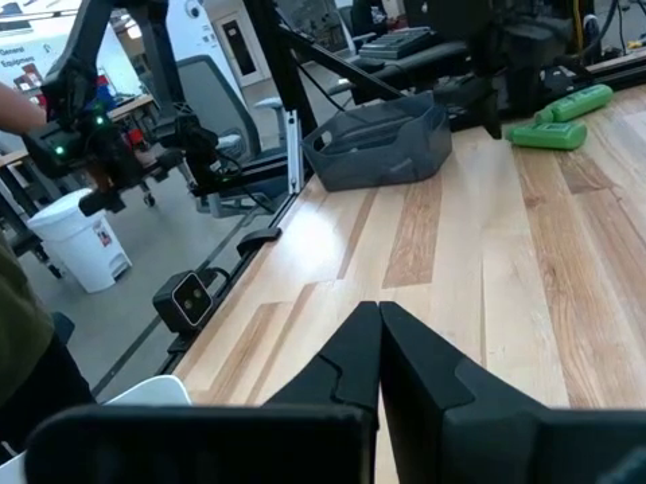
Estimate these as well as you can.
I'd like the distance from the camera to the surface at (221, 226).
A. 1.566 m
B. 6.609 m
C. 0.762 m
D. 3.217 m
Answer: D
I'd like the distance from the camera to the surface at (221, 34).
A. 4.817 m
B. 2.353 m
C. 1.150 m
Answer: A
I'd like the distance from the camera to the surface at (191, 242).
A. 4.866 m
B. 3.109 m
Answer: B
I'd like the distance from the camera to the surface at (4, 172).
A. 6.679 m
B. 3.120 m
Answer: B
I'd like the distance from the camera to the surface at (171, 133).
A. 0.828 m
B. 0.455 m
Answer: A
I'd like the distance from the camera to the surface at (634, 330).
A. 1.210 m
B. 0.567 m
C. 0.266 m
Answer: C
